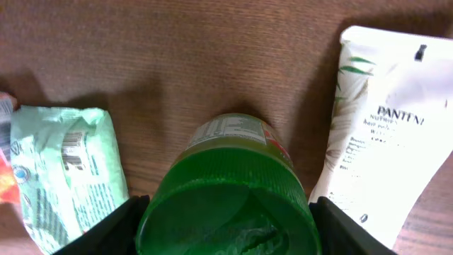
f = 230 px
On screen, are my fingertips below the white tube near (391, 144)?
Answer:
Yes.
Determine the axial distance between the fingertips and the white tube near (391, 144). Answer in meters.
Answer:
About 0.029 m.
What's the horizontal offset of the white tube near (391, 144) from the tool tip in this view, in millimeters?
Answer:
Right by 84 mm.
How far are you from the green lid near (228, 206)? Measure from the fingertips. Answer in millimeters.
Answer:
About 24 mm.
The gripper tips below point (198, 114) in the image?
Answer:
Yes.
